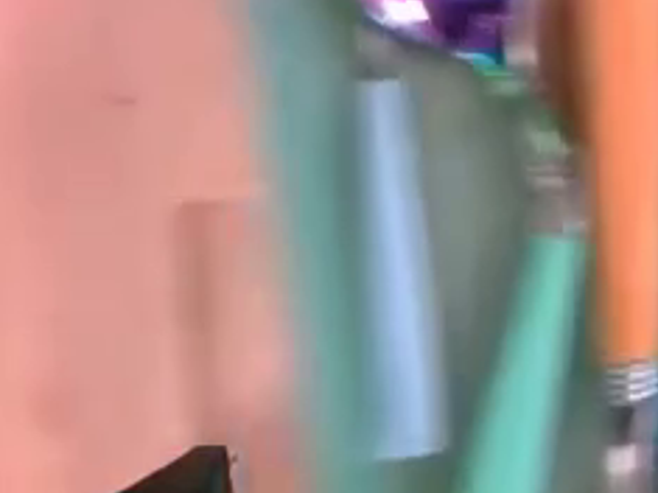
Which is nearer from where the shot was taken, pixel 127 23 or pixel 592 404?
pixel 592 404

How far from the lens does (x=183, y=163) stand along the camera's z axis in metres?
0.226

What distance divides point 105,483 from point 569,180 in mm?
130

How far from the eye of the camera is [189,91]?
22.8 cm

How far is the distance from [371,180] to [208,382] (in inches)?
2.40

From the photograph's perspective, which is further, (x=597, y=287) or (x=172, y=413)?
(x=172, y=413)

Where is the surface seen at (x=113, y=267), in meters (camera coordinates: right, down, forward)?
(-0.051, 0.006, 0.225)

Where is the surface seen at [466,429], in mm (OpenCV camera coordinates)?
(32, 43, 210)

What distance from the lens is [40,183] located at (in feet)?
0.754

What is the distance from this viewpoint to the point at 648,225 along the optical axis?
195 mm

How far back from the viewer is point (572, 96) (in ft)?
0.677

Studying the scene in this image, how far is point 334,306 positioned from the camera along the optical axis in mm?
216

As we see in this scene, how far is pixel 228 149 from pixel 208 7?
0.114 feet

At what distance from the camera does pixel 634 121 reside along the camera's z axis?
0.197 metres

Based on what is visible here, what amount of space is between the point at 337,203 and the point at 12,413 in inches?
3.64

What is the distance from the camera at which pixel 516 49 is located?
211 millimetres

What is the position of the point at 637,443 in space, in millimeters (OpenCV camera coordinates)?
(69, 44, 196)

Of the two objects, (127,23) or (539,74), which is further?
(127,23)

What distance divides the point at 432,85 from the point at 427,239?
37mm

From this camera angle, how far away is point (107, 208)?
0.227 m

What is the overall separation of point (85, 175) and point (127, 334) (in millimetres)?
40
